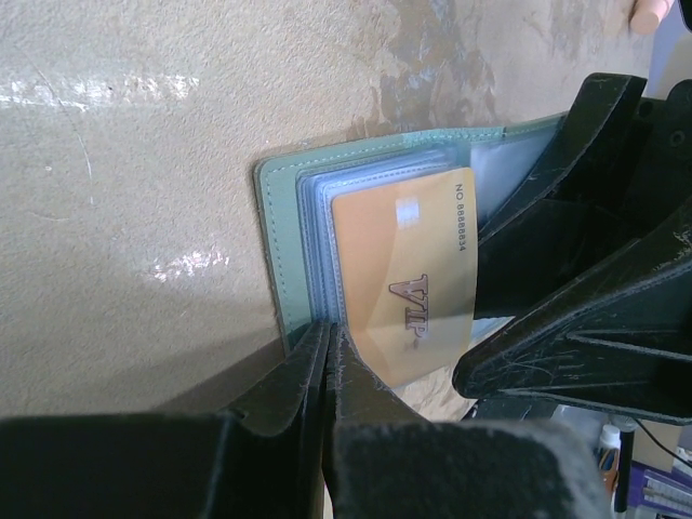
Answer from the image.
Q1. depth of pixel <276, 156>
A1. Maybe 12.6 centimetres.

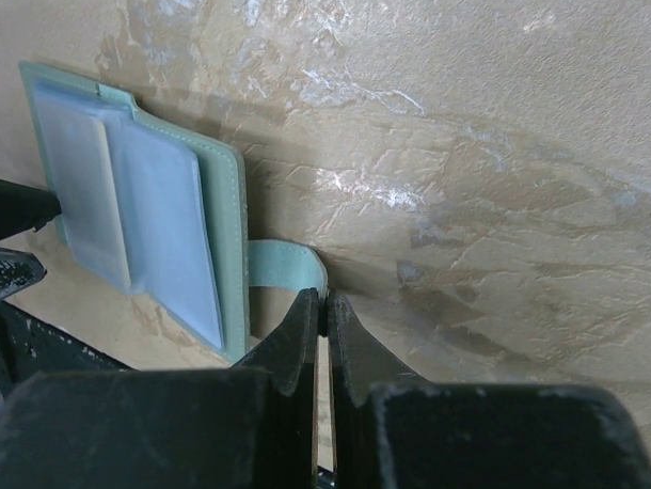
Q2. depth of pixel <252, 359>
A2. Maybe 8.5 centimetres.

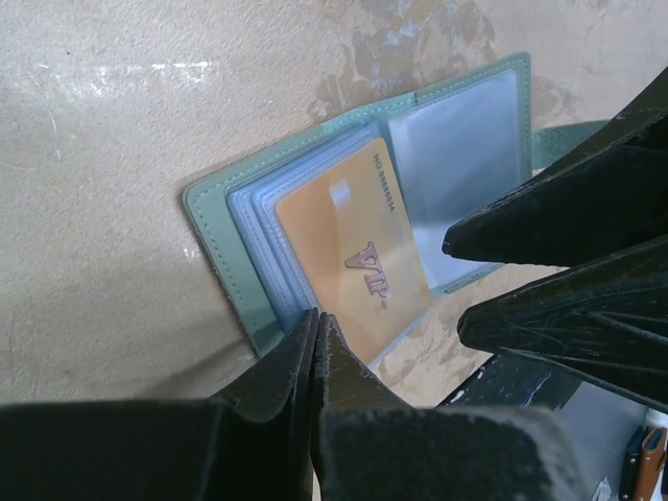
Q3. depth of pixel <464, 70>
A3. Maybe 20.1 centimetres.

